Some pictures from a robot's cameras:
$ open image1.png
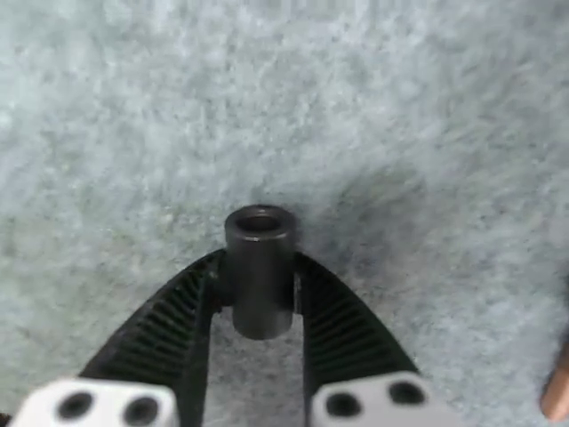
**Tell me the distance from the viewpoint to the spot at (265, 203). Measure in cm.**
About 11.7 cm.

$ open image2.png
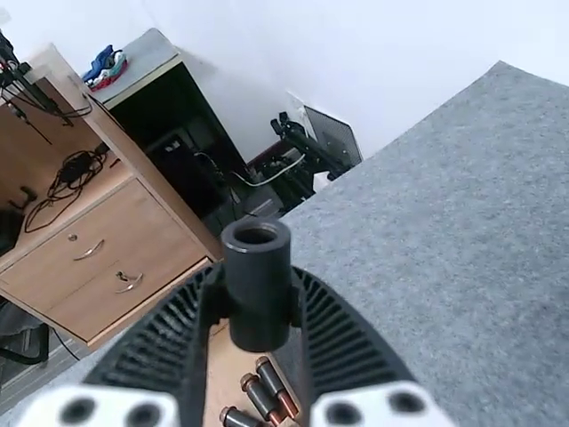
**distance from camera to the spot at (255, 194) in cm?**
About 165.7 cm.

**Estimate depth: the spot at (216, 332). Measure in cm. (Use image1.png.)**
About 14.0 cm.

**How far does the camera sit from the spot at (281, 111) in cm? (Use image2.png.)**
About 158.5 cm.

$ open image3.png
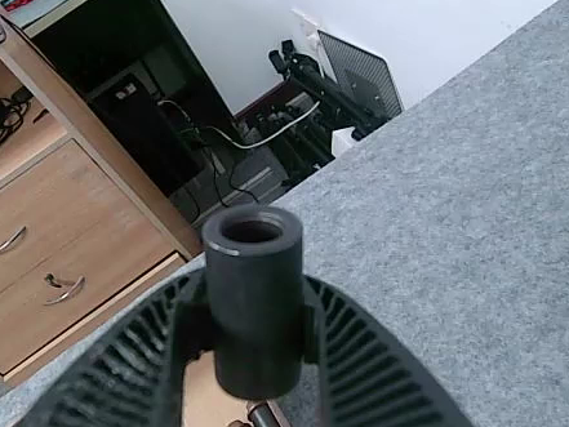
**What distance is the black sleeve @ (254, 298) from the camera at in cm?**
About 11.4 cm.

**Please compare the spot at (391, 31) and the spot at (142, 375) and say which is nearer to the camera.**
The spot at (142, 375).

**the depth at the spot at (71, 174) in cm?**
About 115.7 cm.

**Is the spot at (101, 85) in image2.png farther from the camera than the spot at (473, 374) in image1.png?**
Yes.

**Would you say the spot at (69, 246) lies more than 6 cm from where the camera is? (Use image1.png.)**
Yes.

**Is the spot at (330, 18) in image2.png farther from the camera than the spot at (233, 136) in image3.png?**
No.

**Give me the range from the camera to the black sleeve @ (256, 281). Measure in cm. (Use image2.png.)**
About 11.5 cm.

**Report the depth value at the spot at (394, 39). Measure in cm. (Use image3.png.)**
About 96.3 cm.

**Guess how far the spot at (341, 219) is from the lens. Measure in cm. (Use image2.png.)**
About 48.2 cm.

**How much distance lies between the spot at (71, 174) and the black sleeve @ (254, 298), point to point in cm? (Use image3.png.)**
About 112.6 cm.

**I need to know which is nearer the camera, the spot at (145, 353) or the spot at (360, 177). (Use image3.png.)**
The spot at (145, 353).

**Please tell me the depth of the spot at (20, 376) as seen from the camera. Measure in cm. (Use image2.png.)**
About 164.4 cm.

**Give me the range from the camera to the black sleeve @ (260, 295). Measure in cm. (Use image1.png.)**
About 11.2 cm.

